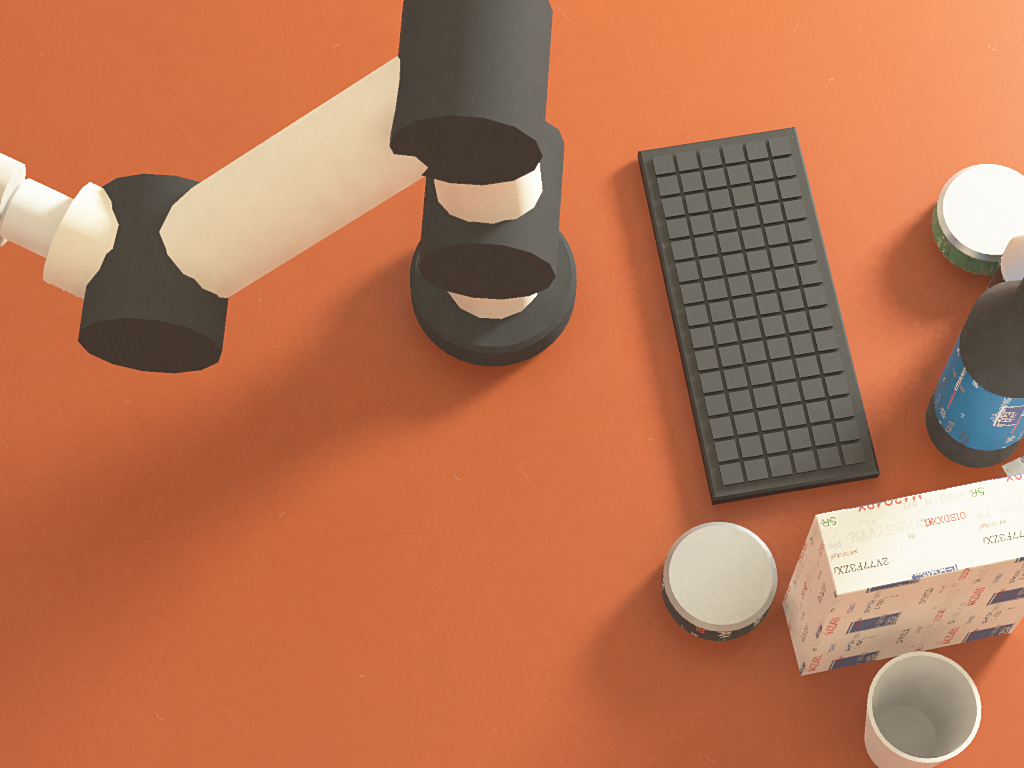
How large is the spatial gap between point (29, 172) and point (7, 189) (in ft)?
1.016

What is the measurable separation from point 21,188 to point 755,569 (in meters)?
0.600

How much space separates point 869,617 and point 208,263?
516 millimetres

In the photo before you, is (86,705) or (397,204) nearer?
(86,705)

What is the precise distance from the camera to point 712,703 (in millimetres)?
1789

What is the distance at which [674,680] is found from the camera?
1.795 meters

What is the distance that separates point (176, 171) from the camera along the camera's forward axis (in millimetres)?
1948

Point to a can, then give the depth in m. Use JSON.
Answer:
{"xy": [719, 581], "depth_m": 1.787}

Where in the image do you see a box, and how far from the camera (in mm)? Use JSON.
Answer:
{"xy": [909, 575], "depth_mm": 1603}

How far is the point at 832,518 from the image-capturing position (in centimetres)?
161.7

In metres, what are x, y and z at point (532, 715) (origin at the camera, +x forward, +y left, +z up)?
(1.786, -0.015, -0.245)

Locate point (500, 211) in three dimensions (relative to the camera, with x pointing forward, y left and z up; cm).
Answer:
(168.8, 0.8, 12.1)

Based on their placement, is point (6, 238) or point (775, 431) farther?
point (775, 431)

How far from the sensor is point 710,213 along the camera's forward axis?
191.9 cm

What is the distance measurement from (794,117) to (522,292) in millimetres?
332

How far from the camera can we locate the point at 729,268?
6.229 feet

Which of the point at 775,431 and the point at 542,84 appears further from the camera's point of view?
the point at 775,431

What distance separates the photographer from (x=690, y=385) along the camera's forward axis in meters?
1.867

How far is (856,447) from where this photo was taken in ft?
6.051
